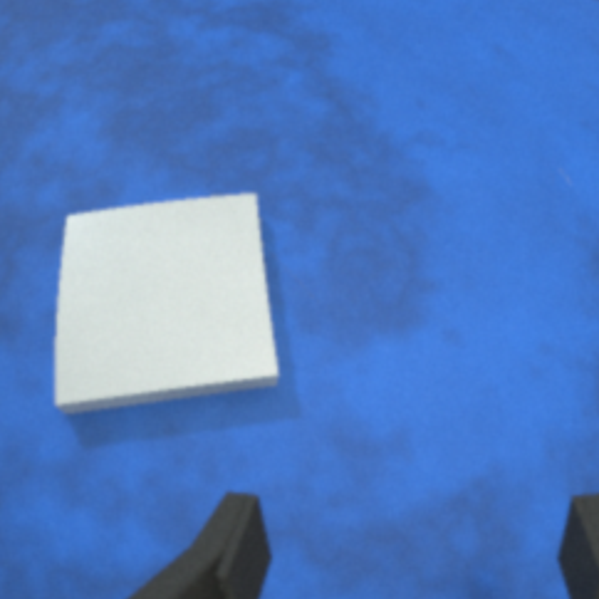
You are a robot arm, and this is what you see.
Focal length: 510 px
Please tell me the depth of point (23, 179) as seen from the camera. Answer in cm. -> 16.8cm
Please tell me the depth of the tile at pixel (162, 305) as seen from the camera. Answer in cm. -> 13.8cm
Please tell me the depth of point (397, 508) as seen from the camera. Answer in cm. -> 12.3cm
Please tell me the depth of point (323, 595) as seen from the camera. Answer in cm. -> 11.1cm
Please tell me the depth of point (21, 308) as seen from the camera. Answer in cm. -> 14.4cm
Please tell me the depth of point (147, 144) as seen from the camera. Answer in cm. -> 17.8cm
